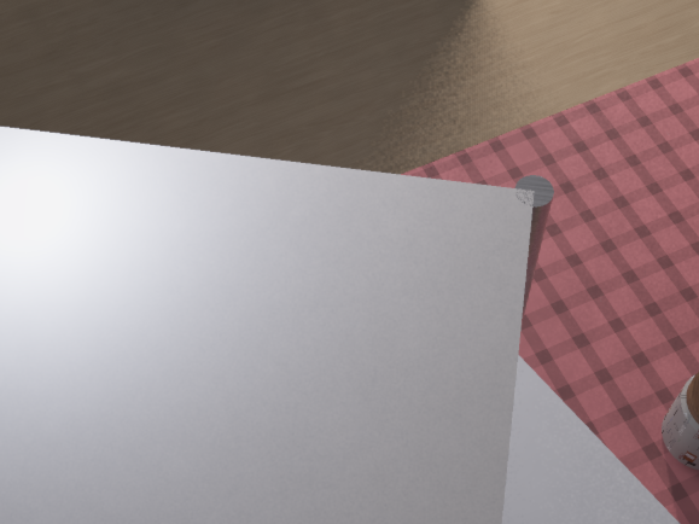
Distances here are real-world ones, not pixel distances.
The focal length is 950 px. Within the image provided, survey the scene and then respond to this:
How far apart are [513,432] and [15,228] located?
2.126 ft

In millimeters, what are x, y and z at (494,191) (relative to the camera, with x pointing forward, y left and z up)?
(441, -67, 33)

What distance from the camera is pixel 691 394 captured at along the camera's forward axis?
88.0cm

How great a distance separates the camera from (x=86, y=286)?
425 millimetres

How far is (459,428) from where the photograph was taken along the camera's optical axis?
38.5 cm

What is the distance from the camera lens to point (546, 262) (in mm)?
1072

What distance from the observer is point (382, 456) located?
0.380 m

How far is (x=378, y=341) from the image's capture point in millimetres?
406

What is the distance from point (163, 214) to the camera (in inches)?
17.44

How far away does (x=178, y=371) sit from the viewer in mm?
403

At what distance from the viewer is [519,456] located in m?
0.960

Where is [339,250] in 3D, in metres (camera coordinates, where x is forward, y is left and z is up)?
(0.429, 0.004, 0.005)

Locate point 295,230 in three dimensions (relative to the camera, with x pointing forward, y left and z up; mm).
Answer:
(436, 25, 15)
